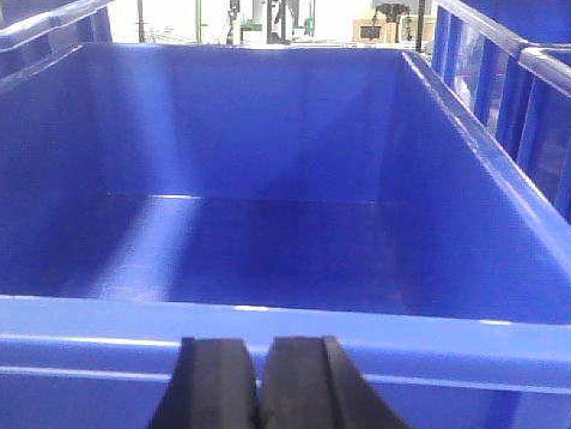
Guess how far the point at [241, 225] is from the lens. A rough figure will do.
603 mm.
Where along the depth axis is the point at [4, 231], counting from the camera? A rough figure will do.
429 mm.
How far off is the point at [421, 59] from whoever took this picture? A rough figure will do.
543 mm.
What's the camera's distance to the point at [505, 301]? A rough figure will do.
277 mm.
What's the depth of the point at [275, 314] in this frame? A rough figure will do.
191 mm.
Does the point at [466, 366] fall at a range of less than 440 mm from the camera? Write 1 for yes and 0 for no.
1
